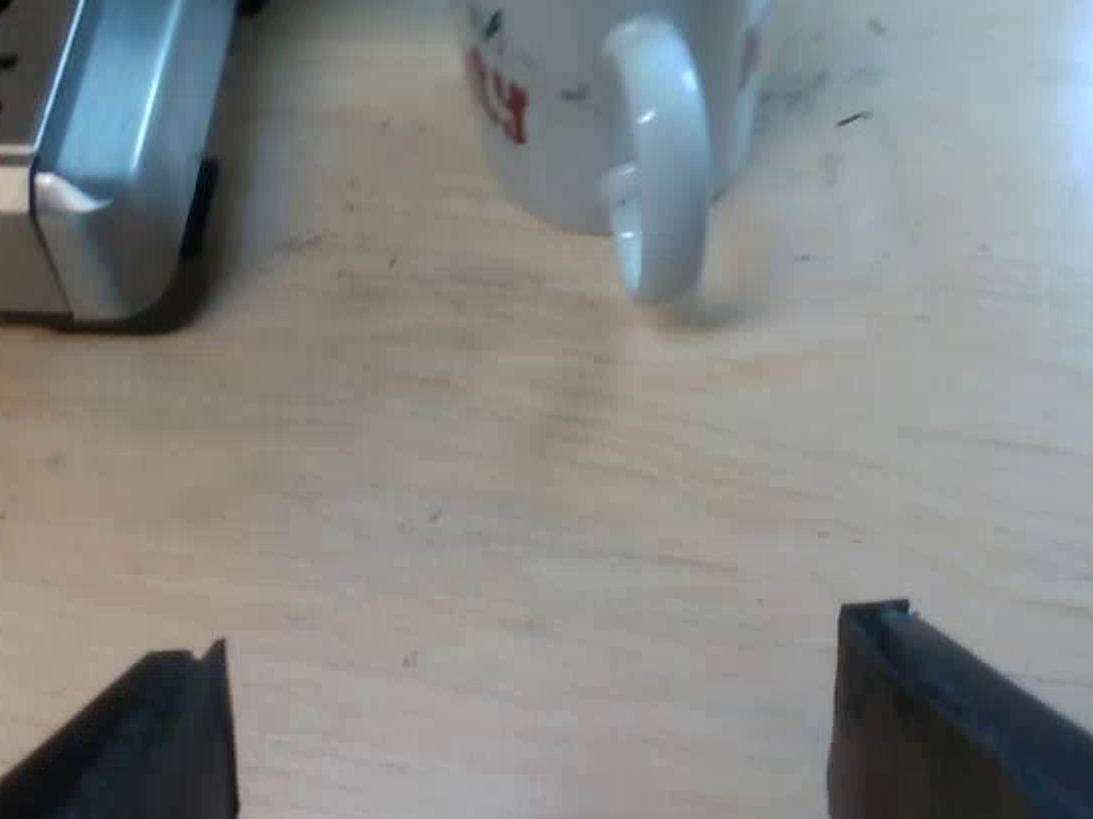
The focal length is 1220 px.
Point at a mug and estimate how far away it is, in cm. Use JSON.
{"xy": [544, 84], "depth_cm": 30.0}
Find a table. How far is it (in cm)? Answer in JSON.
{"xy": [442, 464], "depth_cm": 32.6}
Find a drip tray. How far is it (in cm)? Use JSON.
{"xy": [112, 124], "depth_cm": 32.0}
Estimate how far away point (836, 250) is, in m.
0.344
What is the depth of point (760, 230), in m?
0.349
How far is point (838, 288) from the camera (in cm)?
33.9
